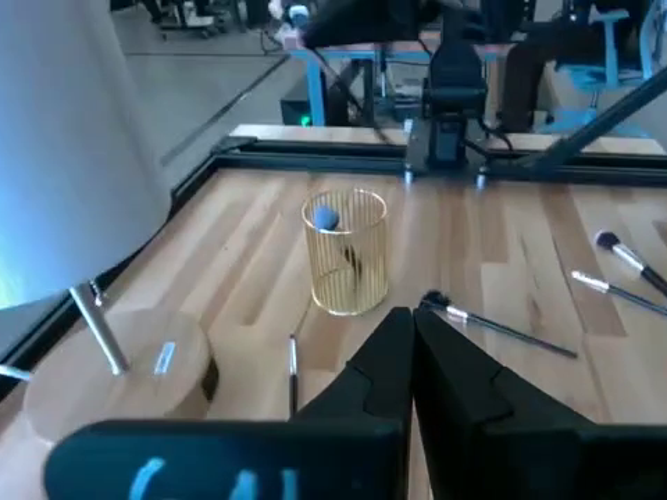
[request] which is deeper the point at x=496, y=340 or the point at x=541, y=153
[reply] Between the point at x=496, y=340 and the point at x=541, y=153, the object deeper in the scene is the point at x=541, y=153.
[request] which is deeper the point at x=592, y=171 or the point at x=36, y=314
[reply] Between the point at x=592, y=171 and the point at x=36, y=314, the object deeper in the scene is the point at x=592, y=171.
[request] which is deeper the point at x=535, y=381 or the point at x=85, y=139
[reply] Between the point at x=535, y=381 and the point at x=85, y=139, the object deeper in the scene is the point at x=535, y=381.
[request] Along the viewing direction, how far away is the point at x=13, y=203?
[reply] The distance between the lens and the point at x=13, y=203 is 0.223 m.
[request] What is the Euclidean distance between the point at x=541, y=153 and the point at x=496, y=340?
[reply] From the point at x=541, y=153 to the point at x=496, y=340 it is 0.369 m.
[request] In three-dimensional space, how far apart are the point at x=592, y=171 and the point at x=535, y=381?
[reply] Straight-line distance, the point at x=592, y=171 to the point at x=535, y=381: 0.399 m.
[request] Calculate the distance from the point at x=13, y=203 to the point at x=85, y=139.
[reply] The segment joining the point at x=13, y=203 and the point at x=85, y=139 has a length of 0.044 m.
